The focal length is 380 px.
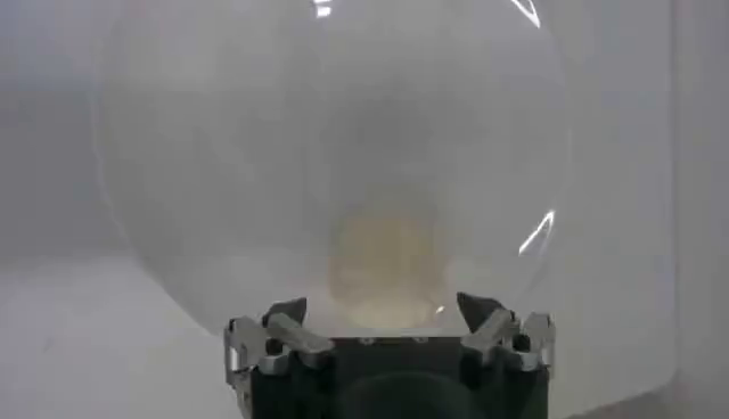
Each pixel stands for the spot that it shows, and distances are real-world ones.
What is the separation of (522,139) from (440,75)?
81 mm

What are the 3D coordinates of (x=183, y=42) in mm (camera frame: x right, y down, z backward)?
(-108, -101, -217)

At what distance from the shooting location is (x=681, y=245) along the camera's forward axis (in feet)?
1.213

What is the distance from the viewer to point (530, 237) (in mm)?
303

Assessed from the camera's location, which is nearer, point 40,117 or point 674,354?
point 40,117

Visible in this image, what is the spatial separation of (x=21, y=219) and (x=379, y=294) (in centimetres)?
22.0

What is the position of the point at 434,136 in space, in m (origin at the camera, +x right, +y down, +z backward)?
(0.048, -0.059, -0.277)

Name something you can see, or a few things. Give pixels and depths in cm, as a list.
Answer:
- bun (387,264): 27.1 cm

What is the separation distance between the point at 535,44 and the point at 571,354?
10.63 inches

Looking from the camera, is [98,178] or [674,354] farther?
[674,354]

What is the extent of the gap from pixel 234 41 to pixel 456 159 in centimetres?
17.0

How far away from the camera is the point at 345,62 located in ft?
0.831

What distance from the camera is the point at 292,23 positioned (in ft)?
0.784

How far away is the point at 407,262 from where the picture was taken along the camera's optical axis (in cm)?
27.5

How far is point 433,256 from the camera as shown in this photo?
0.280 metres

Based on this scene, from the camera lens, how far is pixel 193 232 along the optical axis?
0.757ft

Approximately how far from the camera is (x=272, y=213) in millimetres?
247

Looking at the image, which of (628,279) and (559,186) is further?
(628,279)
